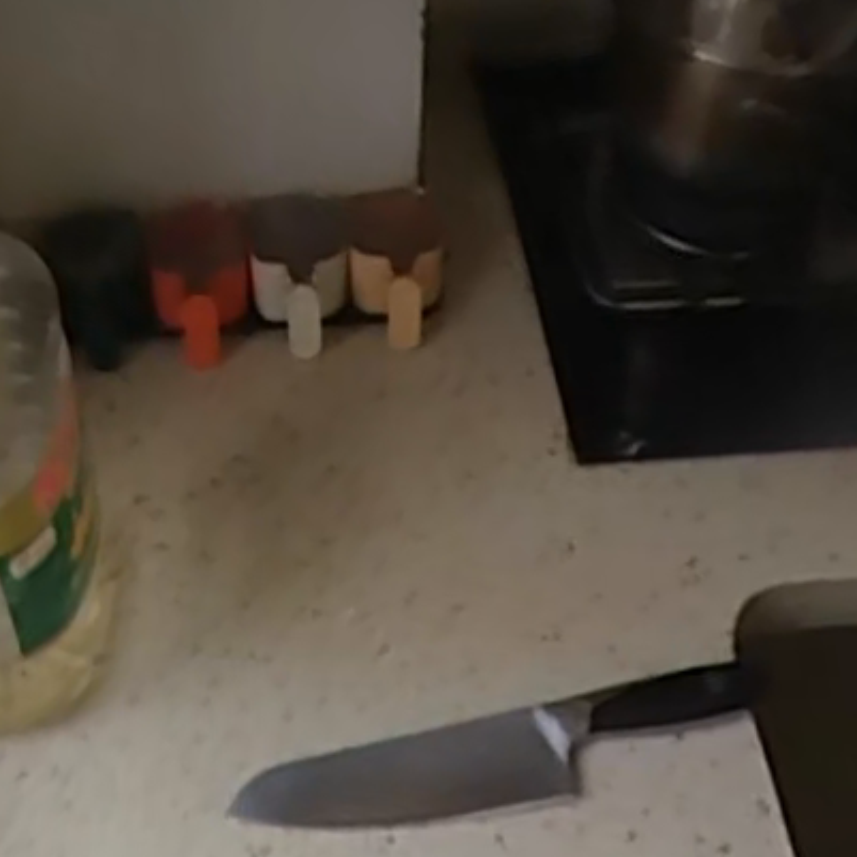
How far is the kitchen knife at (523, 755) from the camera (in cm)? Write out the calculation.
Edge pixels: (238, 819), (755, 698)
Actual size across the line of sight: about 27.8 cm
Size in the image = sqrt((755 - 238)^2 + (819 - 698)^2) = 531 px
Focal length: about 1360 px
Distance = focal length * actual size / size in the image = 1360 * 27.8 / 531 = 71.2 cm
